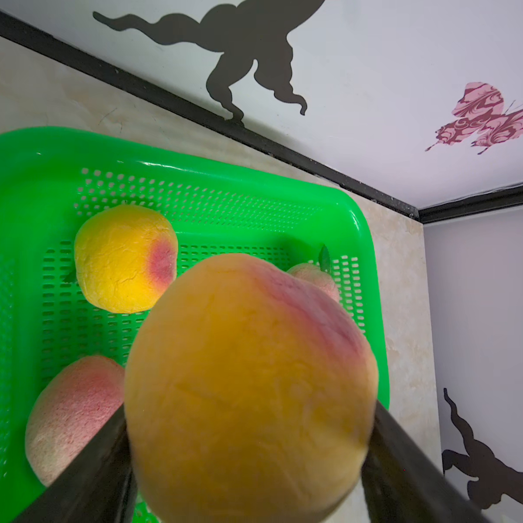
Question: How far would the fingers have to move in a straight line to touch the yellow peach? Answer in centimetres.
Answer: roughly 3.5 centimeters

